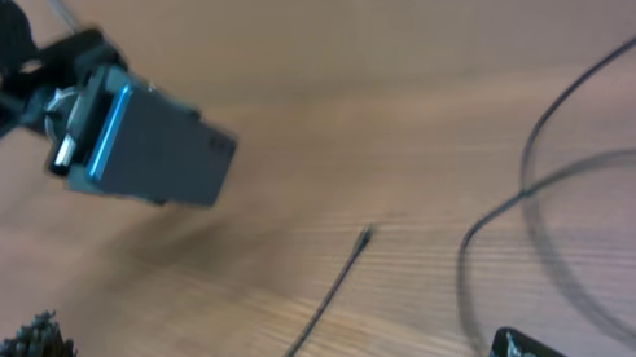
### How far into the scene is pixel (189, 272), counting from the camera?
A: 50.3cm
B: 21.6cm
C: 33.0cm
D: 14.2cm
A: 50.3cm

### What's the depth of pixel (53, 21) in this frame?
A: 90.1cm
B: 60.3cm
A: 90.1cm

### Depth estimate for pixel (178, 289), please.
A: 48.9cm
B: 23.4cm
A: 48.9cm

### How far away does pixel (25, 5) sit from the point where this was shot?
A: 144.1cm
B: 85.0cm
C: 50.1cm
B: 85.0cm

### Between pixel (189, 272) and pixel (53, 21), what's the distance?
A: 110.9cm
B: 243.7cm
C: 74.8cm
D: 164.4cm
C: 74.8cm

